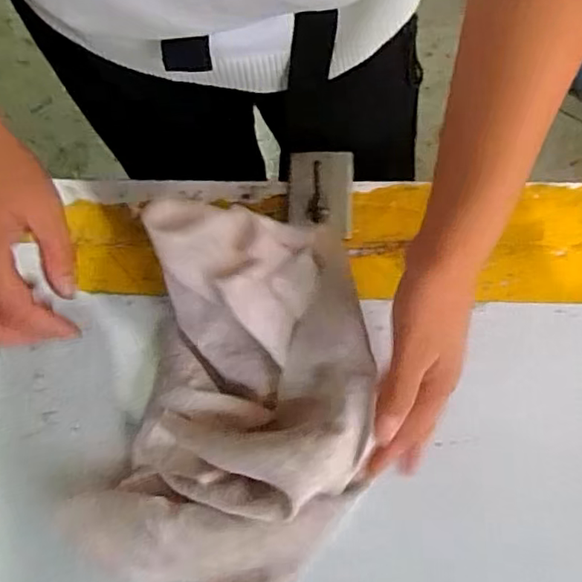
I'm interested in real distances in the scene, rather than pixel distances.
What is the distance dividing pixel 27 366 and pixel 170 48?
10.56 inches

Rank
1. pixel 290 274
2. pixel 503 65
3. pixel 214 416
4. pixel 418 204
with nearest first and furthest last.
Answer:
pixel 503 65 → pixel 290 274 → pixel 214 416 → pixel 418 204

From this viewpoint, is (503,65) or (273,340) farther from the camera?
(273,340)

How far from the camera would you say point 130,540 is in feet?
1.287

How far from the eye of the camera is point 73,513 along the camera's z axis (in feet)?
1.347

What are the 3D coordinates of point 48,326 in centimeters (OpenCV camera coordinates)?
(-13.6, 1.9, 34.4)

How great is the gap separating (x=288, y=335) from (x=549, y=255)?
23.3 cm

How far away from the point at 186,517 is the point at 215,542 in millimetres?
25

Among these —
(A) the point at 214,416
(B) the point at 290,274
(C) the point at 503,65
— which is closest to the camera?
(C) the point at 503,65

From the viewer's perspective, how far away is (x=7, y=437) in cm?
45.2

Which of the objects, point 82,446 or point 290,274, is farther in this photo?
point 82,446

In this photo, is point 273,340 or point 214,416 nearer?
point 273,340

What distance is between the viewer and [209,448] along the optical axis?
0.389 m

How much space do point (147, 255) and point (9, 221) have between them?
0.160 metres

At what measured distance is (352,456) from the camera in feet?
1.208

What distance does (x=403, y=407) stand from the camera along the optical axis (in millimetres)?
313

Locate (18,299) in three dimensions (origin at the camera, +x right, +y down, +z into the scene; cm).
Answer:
(-14.7, 0.3, 32.9)

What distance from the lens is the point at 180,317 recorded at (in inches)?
16.82

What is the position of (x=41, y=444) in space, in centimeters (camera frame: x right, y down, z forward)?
(-18.0, 11.1, 44.8)

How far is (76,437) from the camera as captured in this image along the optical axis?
44.7 cm

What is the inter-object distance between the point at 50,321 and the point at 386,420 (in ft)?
0.661

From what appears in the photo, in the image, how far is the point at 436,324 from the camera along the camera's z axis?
0.306 meters

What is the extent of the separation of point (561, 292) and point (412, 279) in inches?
7.44
